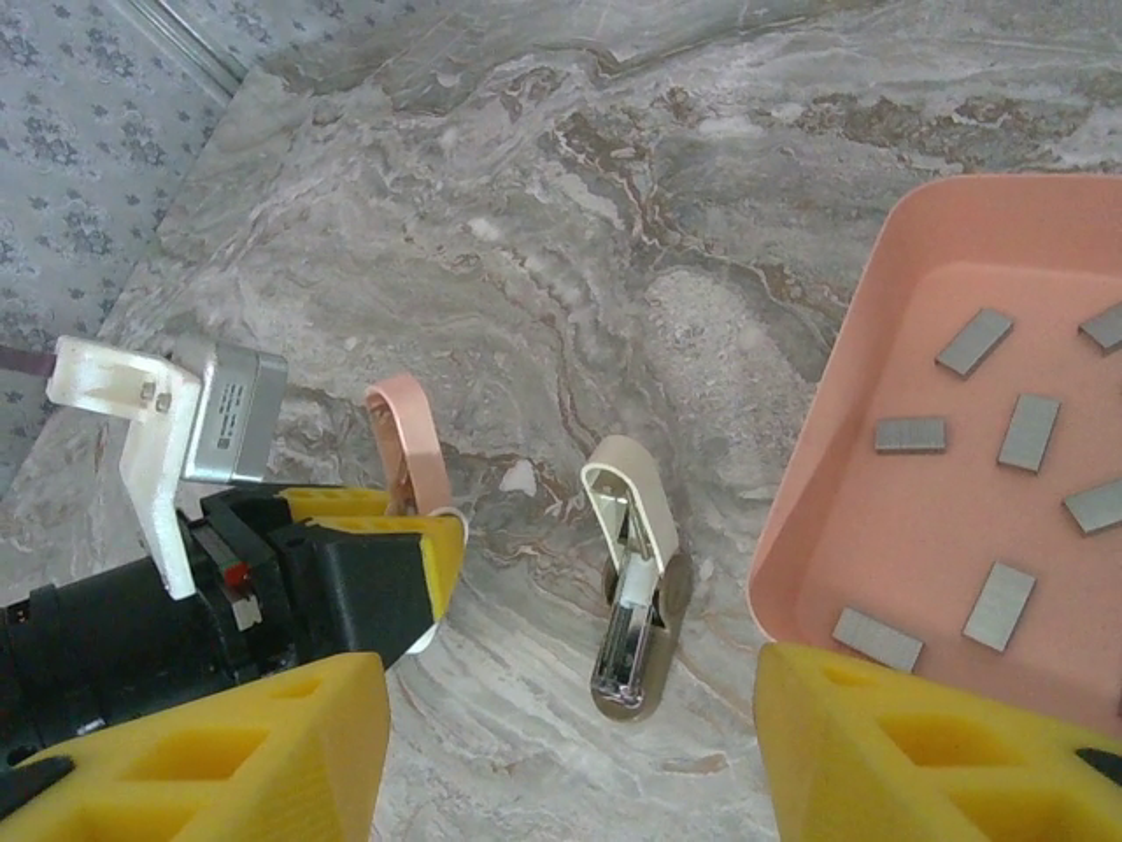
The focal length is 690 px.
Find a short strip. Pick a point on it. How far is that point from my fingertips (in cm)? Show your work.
Where the fingertips would meet: at (571, 681), depth ≈ 9.3 cm
Short strip: at (991, 325), depth ≈ 25.4 cm
Ahead = object depth - fingertip depth = 25.4 - 9.3 = 16.1 cm
Right of the fingertips ≈ 15.9 cm
Down from the fingertips ≈ -7.1 cm
Straight-line distance = √(ahead² + right² + down²) = √(16.1² + 15.9² + (-7.1)²) = 23.7 cm
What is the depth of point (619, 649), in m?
0.257
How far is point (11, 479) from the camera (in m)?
0.636
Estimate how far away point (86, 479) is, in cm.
53.6
